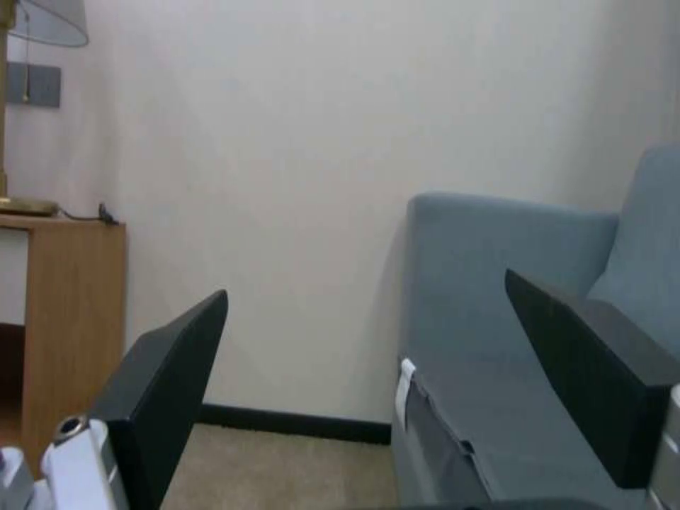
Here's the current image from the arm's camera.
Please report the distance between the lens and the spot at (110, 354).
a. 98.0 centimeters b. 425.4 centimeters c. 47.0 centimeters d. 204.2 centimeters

a

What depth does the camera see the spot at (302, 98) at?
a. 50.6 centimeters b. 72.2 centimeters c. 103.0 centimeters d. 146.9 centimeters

c

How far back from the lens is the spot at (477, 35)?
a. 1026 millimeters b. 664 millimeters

a

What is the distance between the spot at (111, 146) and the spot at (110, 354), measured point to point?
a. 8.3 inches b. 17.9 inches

b

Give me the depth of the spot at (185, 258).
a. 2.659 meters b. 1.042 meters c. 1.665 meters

b

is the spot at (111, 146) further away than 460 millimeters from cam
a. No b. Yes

b

